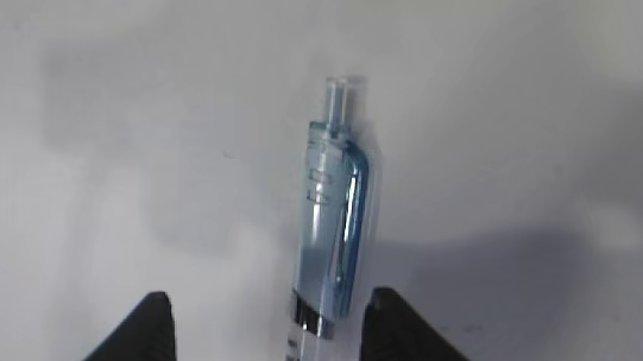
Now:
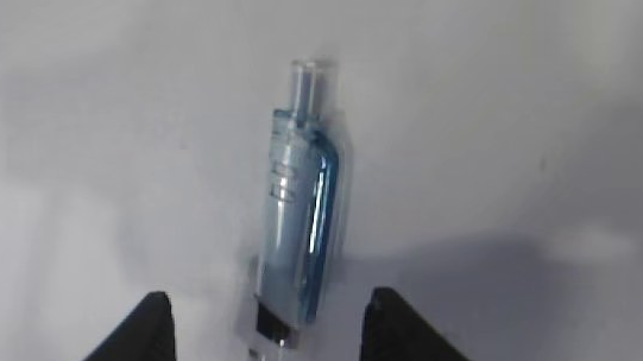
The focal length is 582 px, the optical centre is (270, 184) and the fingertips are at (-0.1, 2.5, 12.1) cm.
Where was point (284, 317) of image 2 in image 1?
[321, 311]
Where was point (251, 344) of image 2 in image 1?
[290, 335]
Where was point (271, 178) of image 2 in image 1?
[308, 184]
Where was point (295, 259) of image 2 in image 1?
[330, 257]
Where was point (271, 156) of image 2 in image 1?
[308, 163]
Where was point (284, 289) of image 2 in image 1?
[320, 285]
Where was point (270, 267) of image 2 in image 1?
[307, 264]
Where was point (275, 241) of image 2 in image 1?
[311, 240]
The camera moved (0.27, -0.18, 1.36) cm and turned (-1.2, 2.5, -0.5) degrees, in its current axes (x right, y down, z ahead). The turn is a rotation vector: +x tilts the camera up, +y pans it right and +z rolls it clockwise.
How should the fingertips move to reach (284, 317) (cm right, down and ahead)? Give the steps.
Match in image 1: (321, 311)
Lens distortion: small
Corrected for the turn = (321, 311) rotated by (1.2, -2.5, 0.5) degrees = (294, 298)
Shift in y = 298 - 317 = -19 px
Pixels from centre = 298 - 184 = 114 px
Depth = (focal length * move down - pixels from centre * move ahead) / shift = (582 * (-0.18) - 114 * 1.36) / (-19) = (-104.76 - 155.04) / (-19) = -259.8 / (-19) = 13.7 cm
Right of the camera = (x - centre x) * depth / focal length = (284 - 270) * 13.7 / 582 = 0.3 cm
Down from the camera = (y - centre y) * depth / focal length = (317 - 184) * 13.7 / 582 = 3.1 cm
From the fingertips = (right, down, depth) - fingertips = (0.3, 3.1, 13.7) - (-0.1, 2.5, 12.1) = (0.4, 0.6, 1.6) cm
If I closed now, would that point be between the fingertips? maybe
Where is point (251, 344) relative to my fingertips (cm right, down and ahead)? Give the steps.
Match in image 1: (290, 335)
Lens distortion: small
Corrected for the turn = (290, 335) rotated by (1.2, -2.5, 0.5) degrees = (263, 322)
Shift in y = 322 - 344 = -22 px
Pixels from centre = 322 - 184 = 138 px
Depth = (focal length * move down - pixels from centre * move ahead) / shift = (582 * (-0.18) - 138 * 1.36) / (-22) = (-104.76 - 187.68) / (-22) = -292.44 / (-22) = 13.3 cm
Right of the camera = (x - centre x) * depth / focal length = (251 - 270) * 13.3 / 582 = -0.4 cm
Down from the camera = (y - centre y) * depth / focal length = (344 - 184) * 13.3 / 582 = 3.7 cm
From the fingertips = (right, down, depth) - fingertips = (-0.4, 3.7, 13.3) - (-0.1, 2.5, 12.1) = (-0.3, 1.2, 1.2) cm
If I closed now, would that point be between the fingertips? maybe
